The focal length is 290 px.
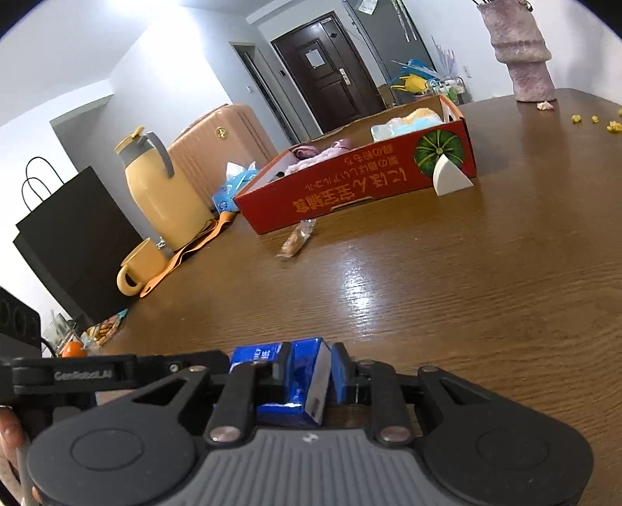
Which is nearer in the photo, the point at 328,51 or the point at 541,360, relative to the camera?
the point at 541,360

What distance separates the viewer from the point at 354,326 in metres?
0.20

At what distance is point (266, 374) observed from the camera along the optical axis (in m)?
0.10

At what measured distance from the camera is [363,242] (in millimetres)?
278

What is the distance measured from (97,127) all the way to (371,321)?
173.62 inches

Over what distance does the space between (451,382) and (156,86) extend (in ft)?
11.63

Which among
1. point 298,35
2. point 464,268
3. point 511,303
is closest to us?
point 511,303

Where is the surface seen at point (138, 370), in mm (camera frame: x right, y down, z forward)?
(-91, 46, 126)

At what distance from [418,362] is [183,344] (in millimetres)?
251

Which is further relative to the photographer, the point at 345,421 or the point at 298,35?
the point at 298,35

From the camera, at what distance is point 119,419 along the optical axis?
52mm

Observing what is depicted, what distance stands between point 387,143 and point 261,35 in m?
4.93

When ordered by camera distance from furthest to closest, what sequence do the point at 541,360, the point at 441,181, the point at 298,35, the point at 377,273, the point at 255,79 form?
the point at 298,35 → the point at 255,79 → the point at 441,181 → the point at 377,273 → the point at 541,360

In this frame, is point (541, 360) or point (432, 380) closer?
point (432, 380)

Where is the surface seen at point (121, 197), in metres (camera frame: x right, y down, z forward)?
(-2.760, -1.215, 3.412)

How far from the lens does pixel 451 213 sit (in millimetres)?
244

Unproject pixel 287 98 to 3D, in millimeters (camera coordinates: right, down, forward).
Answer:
(-367, -2662, 3600)

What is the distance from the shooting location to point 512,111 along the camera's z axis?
37.9cm

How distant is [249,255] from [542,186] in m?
0.36

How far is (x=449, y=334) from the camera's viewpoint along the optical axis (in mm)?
157

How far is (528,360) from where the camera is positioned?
116mm

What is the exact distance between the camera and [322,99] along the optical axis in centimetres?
399.2

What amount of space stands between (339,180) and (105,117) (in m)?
4.08
